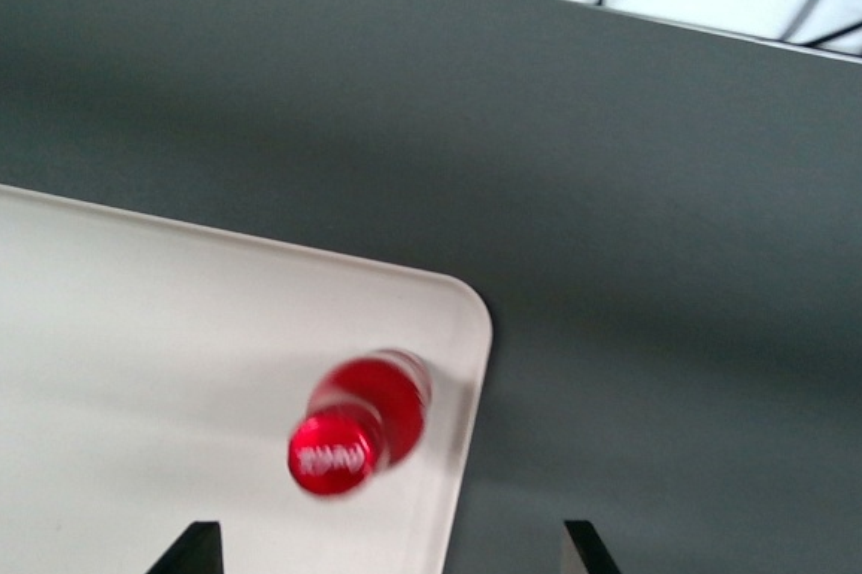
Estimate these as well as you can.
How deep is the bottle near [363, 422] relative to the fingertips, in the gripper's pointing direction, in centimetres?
2.6 centimetres.
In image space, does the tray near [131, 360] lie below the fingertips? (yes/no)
No.
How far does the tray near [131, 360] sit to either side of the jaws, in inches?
Left: 6.8 inches.
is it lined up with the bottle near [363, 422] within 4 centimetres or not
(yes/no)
Yes.
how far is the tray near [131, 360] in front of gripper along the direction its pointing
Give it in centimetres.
20.4 centimetres.
